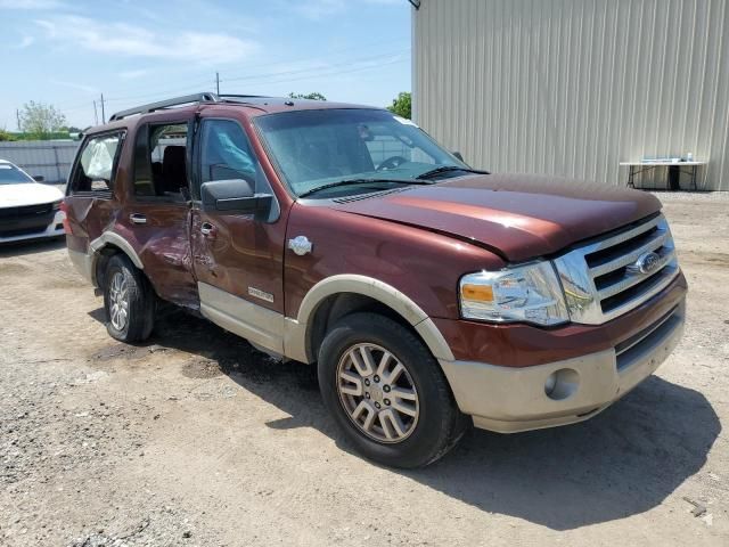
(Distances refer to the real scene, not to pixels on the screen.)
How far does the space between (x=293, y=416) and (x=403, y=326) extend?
4.30 ft

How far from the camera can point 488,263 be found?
8.66 ft

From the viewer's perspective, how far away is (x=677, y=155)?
15188 millimetres

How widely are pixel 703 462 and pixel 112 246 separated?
15.9 feet

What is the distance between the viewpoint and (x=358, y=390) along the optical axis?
3.24m

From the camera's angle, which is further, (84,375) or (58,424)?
(84,375)

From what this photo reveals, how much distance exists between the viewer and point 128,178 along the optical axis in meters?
5.05

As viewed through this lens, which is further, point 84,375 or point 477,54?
point 477,54

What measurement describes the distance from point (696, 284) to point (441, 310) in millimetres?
4857

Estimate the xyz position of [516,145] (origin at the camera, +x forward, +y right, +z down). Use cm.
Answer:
(1820, 462, -389)

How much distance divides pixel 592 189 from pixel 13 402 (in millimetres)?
4096

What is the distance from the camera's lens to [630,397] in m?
3.91

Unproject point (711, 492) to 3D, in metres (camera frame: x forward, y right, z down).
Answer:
(2.89, 1.67, 1.06)

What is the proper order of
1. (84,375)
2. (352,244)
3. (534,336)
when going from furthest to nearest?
(84,375)
(352,244)
(534,336)

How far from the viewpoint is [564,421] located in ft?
9.14

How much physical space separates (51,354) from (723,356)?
17.8ft

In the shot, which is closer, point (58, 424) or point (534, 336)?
point (534, 336)

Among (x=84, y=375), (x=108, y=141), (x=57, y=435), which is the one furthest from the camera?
(x=108, y=141)

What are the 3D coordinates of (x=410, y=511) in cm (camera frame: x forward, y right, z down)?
(286, 22, 113)

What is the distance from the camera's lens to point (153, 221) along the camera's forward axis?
4.79 metres

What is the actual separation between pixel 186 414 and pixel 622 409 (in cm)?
281

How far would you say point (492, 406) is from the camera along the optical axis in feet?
8.91

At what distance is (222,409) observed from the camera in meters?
4.03
